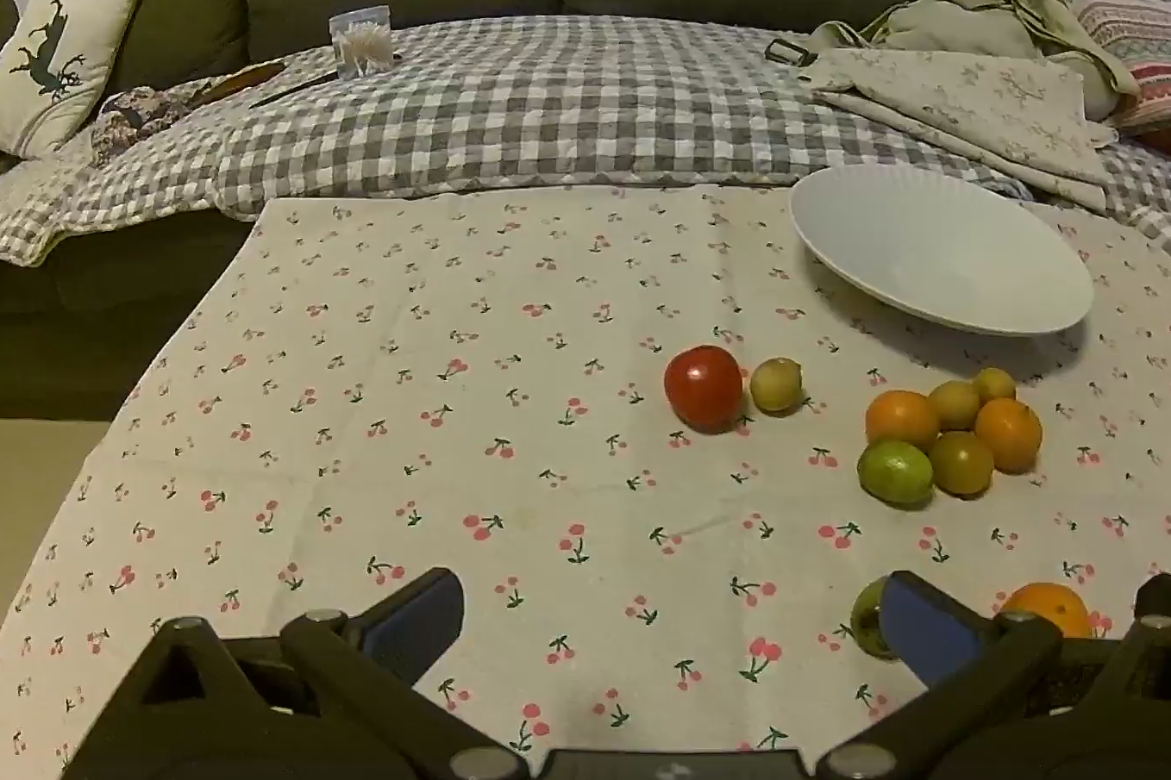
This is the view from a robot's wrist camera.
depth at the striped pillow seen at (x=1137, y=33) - 51.9 cm
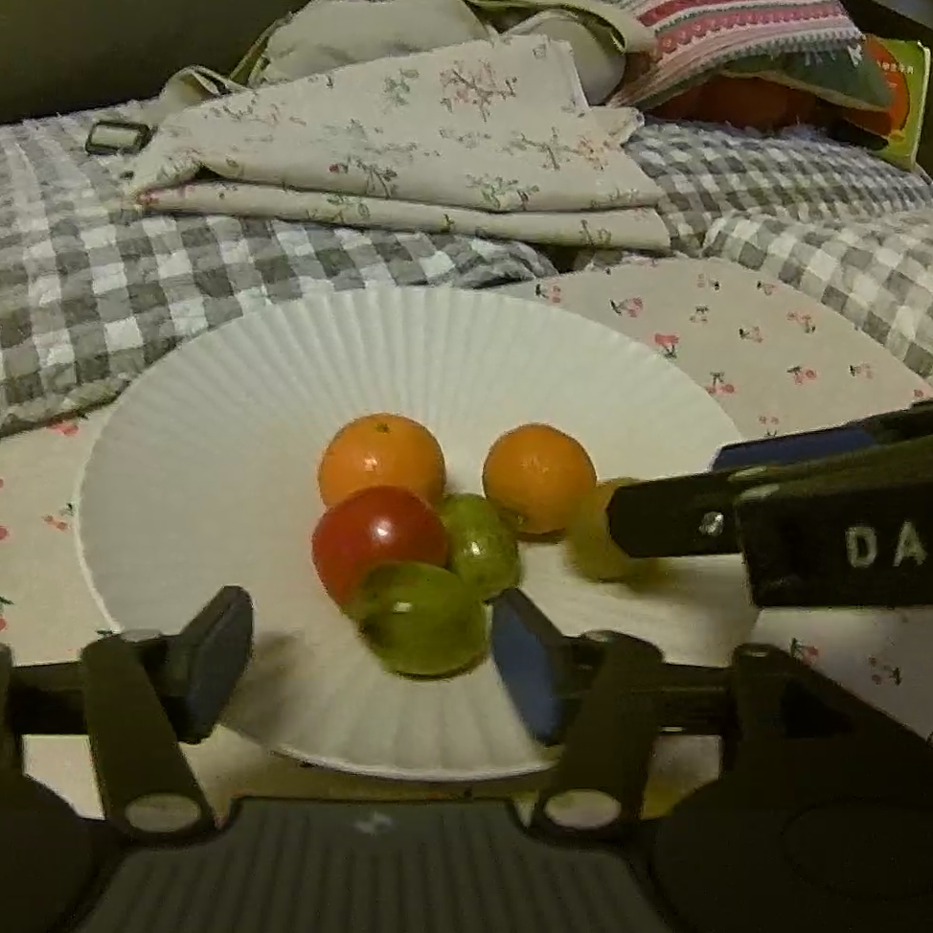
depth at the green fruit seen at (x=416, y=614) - 16.8 cm
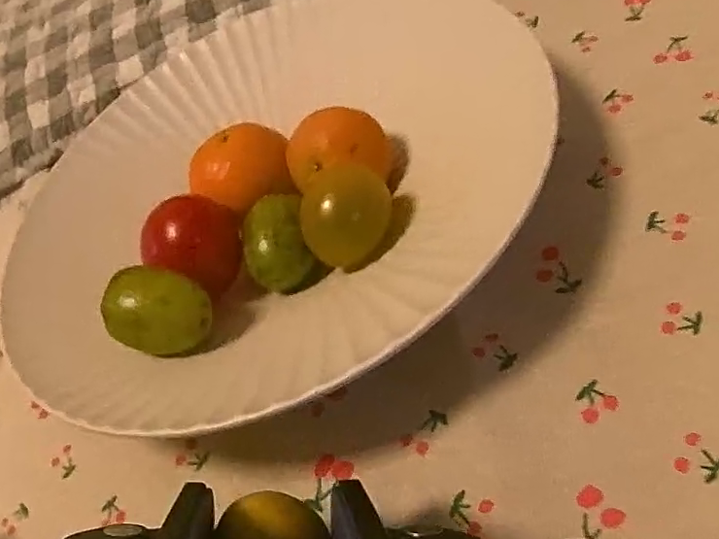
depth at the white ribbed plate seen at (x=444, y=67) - 24.9 cm
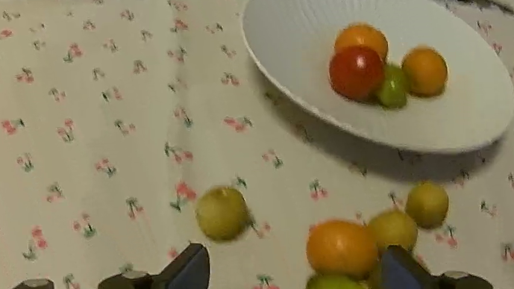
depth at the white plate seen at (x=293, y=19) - 34.6 cm
